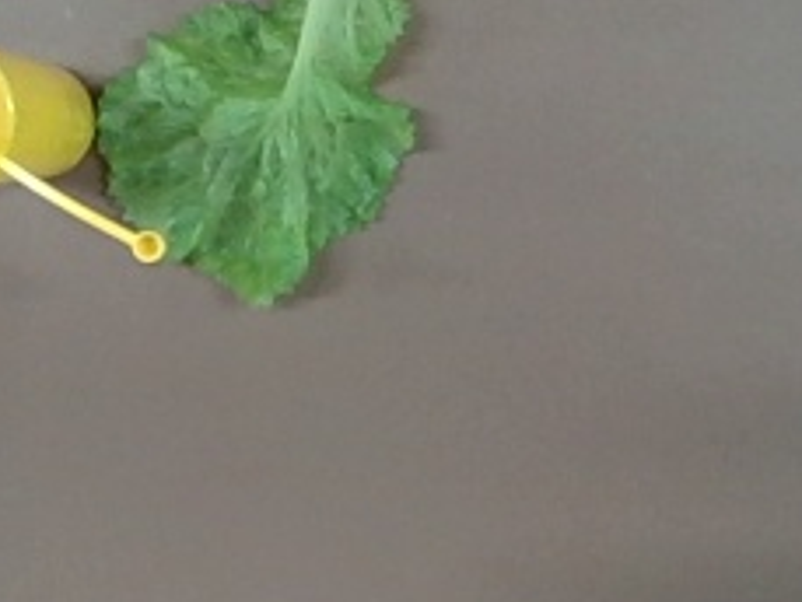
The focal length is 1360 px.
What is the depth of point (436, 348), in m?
0.573
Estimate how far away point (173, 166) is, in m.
0.553
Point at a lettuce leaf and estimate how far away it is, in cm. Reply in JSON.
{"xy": [250, 138], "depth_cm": 54.3}
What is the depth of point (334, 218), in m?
0.560
